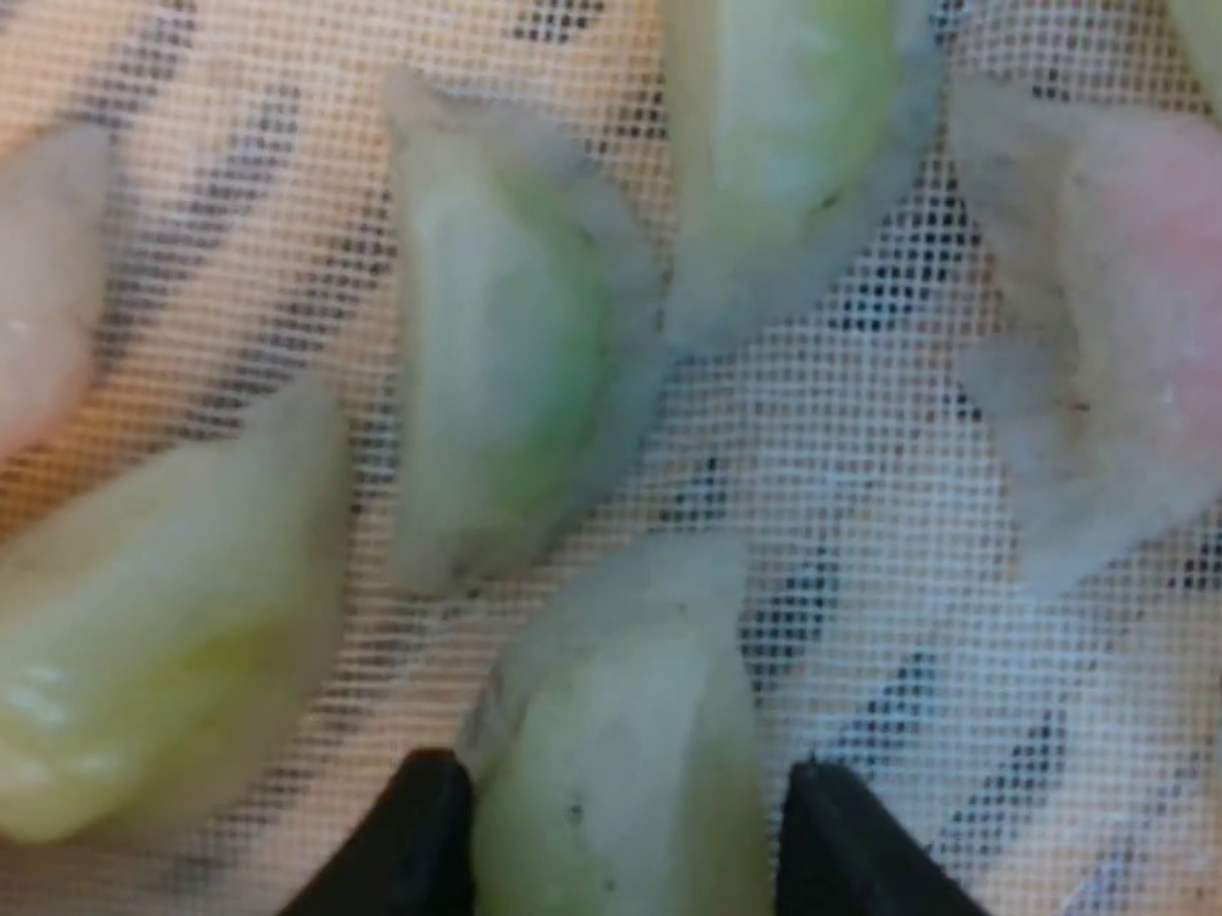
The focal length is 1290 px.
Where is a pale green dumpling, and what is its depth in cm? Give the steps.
Position in the image: (618, 676)
Edges: (474, 802), (763, 779)
Size in pixels = √((763 - 474)² + (802 - 779)²) = 290 px
True size ≈ 2.4 cm
Distance = focal length · true size / size in pixels = 1290 · 2.4 / 290 = 10.7 cm
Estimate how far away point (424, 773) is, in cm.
10.8
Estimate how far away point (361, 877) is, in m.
0.092
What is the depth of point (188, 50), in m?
0.119
